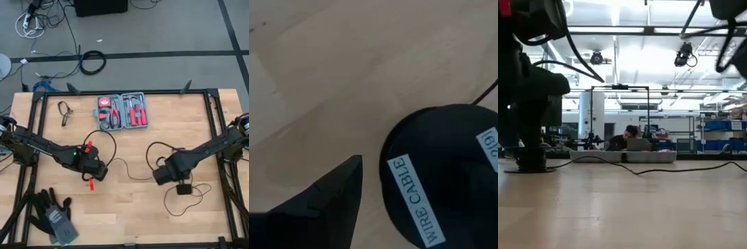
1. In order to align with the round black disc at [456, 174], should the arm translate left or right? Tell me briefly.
Right.
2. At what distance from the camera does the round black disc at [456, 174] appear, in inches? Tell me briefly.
Roughly 3.8 in from the viewpoint.
